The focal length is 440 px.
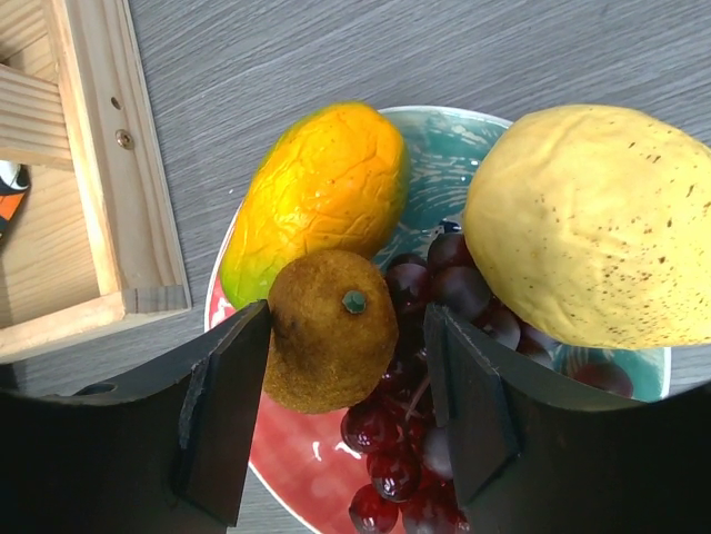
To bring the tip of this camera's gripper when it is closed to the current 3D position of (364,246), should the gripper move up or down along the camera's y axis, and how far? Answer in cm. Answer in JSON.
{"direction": "up", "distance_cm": 2.6}

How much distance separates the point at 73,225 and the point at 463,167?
0.271 m

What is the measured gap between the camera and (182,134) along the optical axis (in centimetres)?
27.5

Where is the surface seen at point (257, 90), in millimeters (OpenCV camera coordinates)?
(-59, -104, 256)

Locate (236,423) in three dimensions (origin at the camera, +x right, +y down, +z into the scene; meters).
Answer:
(-0.031, 0.040, 0.110)

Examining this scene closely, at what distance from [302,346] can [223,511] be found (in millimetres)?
48

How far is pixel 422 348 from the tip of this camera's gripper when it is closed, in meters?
0.033

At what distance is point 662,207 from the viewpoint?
10.7 cm

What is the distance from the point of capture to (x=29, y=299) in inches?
12.63

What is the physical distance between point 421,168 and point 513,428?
0.151m

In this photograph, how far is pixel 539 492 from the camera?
0.066 meters

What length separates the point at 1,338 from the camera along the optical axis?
26.2 cm

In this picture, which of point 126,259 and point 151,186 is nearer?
point 126,259

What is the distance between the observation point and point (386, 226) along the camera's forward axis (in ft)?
0.568

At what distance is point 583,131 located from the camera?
0.391 ft

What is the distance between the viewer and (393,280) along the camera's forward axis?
16.4cm

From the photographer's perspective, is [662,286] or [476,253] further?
[476,253]

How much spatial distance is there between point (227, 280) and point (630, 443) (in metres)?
0.172

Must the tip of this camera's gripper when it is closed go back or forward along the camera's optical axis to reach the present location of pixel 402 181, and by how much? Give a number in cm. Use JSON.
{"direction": "forward", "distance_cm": 2.0}

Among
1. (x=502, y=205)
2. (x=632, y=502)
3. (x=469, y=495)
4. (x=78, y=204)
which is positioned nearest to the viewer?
(x=632, y=502)

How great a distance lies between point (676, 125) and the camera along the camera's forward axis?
0.184 metres

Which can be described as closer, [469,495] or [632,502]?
[632,502]

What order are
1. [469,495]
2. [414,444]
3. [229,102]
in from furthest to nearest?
[229,102] > [414,444] > [469,495]

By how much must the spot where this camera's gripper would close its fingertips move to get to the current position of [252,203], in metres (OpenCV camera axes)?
(-0.040, -0.044, 0.027)

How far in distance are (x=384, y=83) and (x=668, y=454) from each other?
21.9 centimetres

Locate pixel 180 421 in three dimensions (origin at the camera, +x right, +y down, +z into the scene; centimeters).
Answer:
(-3.1, 2.7, 7.6)

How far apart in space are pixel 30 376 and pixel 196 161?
8.61 inches
